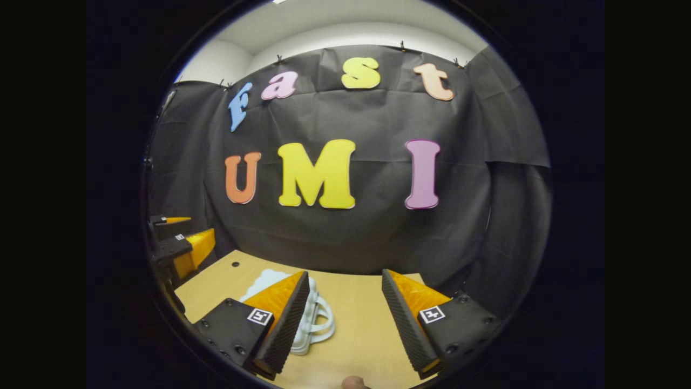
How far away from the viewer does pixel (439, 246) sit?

73.6 cm.

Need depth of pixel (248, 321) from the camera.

6.3 cm.

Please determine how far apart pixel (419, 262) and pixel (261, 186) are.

90.5 cm.

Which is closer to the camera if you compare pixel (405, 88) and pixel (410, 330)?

Pixel (410, 330).

